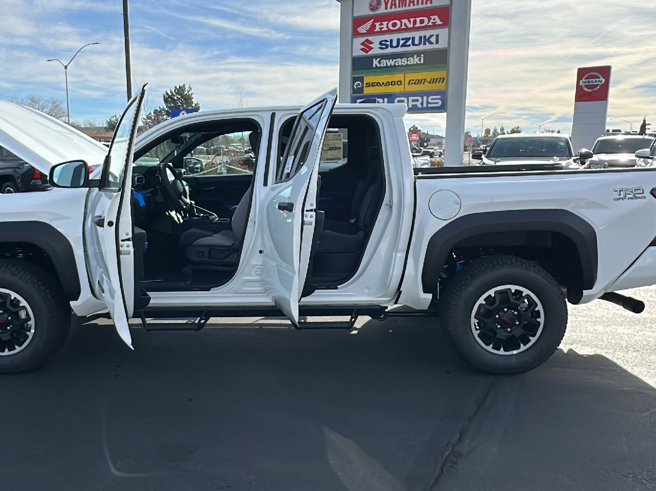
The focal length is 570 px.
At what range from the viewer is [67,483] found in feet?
8.83

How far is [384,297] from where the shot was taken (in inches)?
156

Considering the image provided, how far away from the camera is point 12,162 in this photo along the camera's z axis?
1382 cm

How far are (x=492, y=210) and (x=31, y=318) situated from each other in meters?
3.18

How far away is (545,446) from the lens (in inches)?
123

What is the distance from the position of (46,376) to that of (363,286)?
2.30 meters

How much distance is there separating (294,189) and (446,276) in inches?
58.2

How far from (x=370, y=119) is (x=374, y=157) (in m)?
0.37

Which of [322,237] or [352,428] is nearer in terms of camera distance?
[352,428]

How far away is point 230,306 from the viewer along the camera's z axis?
13.0ft

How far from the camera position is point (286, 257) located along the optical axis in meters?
3.54

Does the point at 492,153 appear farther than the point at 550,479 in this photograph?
Yes

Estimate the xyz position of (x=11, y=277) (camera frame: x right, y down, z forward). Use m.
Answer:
(-2.11, 0.21, 3.72)

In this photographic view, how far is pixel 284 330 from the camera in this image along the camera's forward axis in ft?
16.4

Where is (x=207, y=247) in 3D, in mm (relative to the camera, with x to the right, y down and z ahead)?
(-889, 15, 4161)

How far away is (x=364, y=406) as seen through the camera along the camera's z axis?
3549 mm

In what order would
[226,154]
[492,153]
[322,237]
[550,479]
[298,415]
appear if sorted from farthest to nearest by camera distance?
[492,153] → [226,154] → [322,237] → [298,415] → [550,479]

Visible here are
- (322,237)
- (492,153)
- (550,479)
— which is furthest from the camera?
(492,153)

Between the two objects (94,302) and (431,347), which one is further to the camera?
(431,347)

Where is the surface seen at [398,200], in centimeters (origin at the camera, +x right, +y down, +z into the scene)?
(47, -30, 385)

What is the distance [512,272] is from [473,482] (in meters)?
1.55

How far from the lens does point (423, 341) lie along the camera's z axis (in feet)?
15.7

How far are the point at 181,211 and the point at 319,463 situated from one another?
2.71 m
